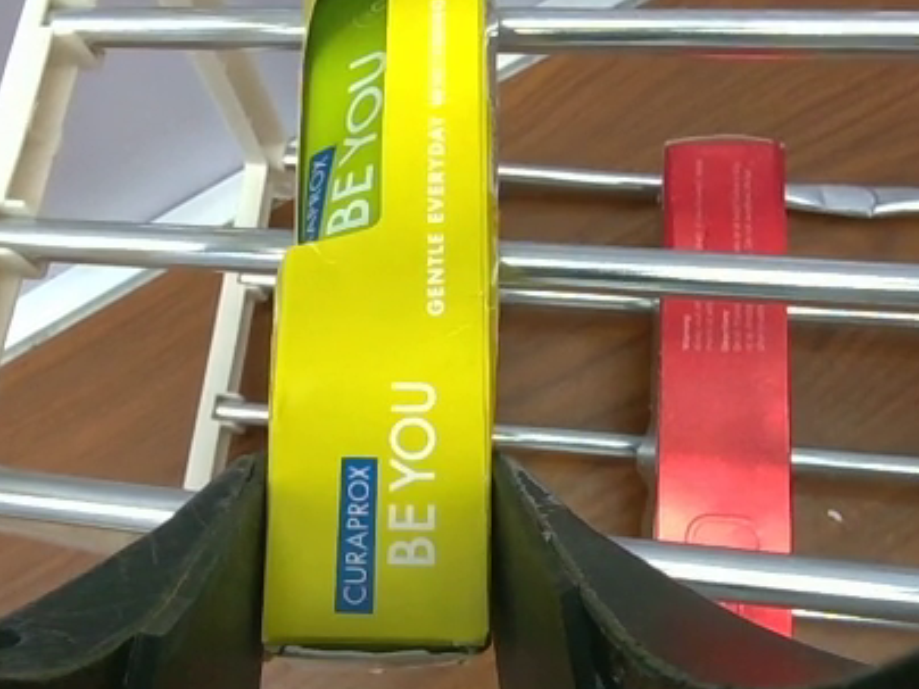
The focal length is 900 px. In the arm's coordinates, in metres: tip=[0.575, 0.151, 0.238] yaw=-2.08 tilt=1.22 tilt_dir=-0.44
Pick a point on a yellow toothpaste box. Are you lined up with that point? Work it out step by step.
Yellow toothpaste box: pixel (385, 285)
Spot straight below the gripper: (378, 476)
Offset right in the picture ~ 0.005 m
Offset up in the picture ~ 0.027 m
Picture right, in the arm's axes = (cos(yaw), sin(yaw)) = (cos(-2.08), sin(-2.08)) = (-0.487, -0.873)
Picture up, in the arm's axes = (-sin(yaw), cos(yaw)) = (0.873, -0.487)
Move = offset right * picture right + offset up * picture up = 0.005 * (-0.487, -0.873) + 0.027 * (0.873, -0.487) = (0.021, -0.018) m
Target = tip + move = (0.575, 0.151) + (0.021, -0.018) = (0.596, 0.133) m
Distance to move = sqrt(0.021**2 + (-0.018)**2) = 0.028 m
Lined up (within 0.02 m)? 0.028 >= 0.02, so no
